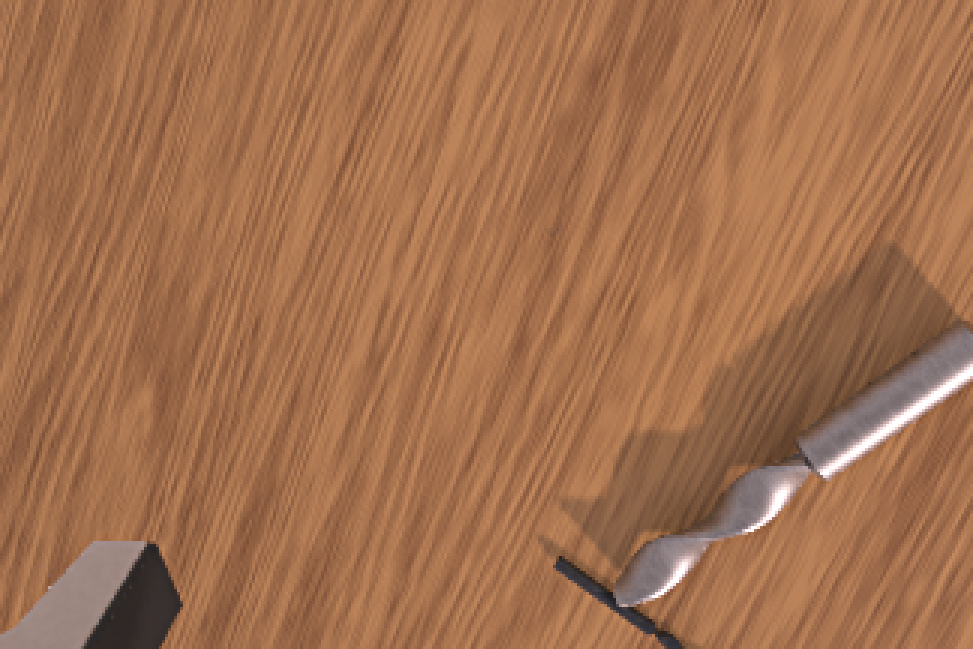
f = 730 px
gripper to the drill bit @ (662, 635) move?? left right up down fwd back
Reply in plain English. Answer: That's 0.7 inches to the right, 3.2 inches down and 1.7 inches forward.
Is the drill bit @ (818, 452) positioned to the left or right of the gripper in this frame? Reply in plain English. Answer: The answer is right.
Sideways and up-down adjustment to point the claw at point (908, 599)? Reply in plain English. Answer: Approximately 2.7 inches to the right and 2.5 inches down.
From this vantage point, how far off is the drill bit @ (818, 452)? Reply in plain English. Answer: The depth is 5.9 inches.
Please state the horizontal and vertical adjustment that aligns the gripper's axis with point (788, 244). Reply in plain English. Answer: Move 1.7 inches to the right and 0.1 inches up.
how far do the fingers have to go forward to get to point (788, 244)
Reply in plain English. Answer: Point (788, 244): 3.0 inches.
